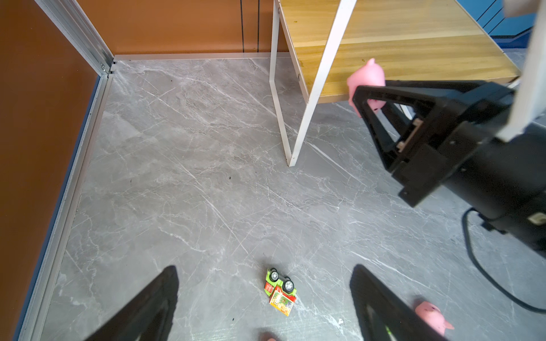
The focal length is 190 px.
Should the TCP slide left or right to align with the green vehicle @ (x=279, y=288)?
Right
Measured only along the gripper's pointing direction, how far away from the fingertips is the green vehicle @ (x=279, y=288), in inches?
4.0 inches
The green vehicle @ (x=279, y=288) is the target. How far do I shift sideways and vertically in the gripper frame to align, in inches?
0.8 inches right, 6.5 inches down
